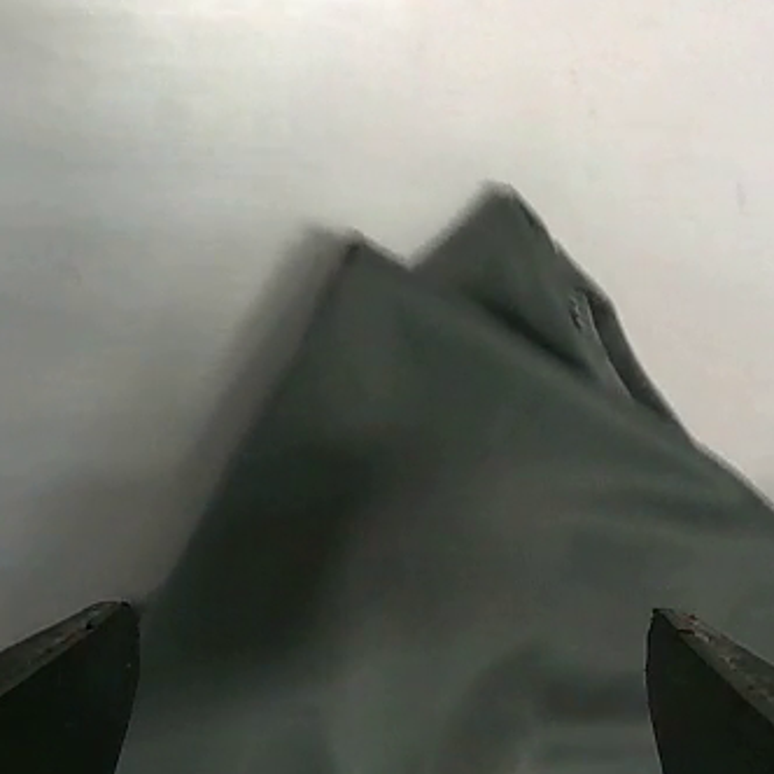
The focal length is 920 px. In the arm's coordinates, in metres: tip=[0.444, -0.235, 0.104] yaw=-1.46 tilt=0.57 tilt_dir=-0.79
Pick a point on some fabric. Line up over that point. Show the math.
Fabric: at (388, 772)
Where the gripper would land: (247, 439)
Gap right in the picture ≈ 0.025 m
Gap up in the picture ≈ -0.102 m
Picture right, in the arm's axes = (cos(yaw), sin(yaw)) = (cos(-1.46), sin(-1.46)) = (0.111, -0.994)
Picture up, in the arm's axes = (-sin(yaw), cos(yaw)) = (0.994, 0.111)
Move = gap right · picture right + gap up · picture up = 0.025 · (0.111, -0.994) + (-0.102) · (0.994, 0.111) = (-0.099, -0.036) m
Goal = tip + move = (0.444, -0.235) + (-0.099, -0.036) = (0.345, -0.271) m
Distance to move = √((-0.099)² + (-0.036)²) = 0.105 m
Lined up before the move (within 0.02 m)? 0.105 ≥ 0.02, so no
